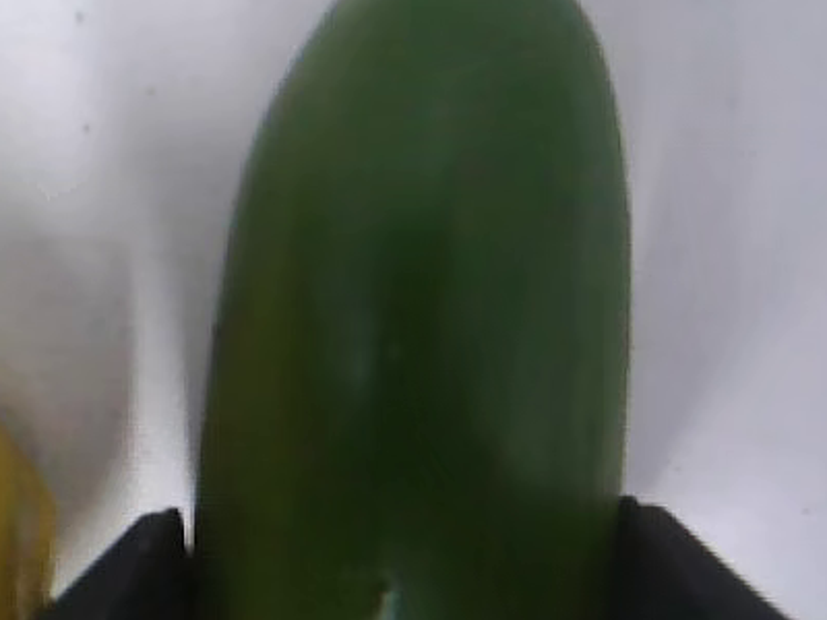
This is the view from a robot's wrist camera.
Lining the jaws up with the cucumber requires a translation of 0.1 cm right and 2.9 cm up.
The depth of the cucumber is 9.2 cm.
